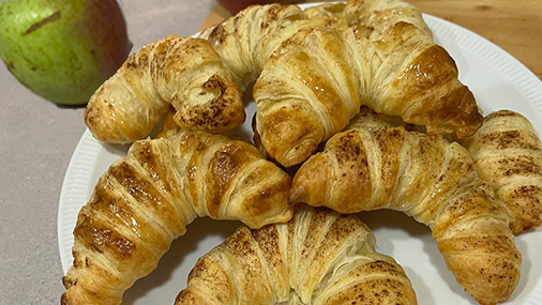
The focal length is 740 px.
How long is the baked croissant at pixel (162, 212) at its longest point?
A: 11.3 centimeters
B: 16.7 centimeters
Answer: A: 11.3 centimeters
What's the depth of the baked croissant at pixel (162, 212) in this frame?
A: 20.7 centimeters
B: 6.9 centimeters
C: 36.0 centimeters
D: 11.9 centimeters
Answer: C: 36.0 centimeters
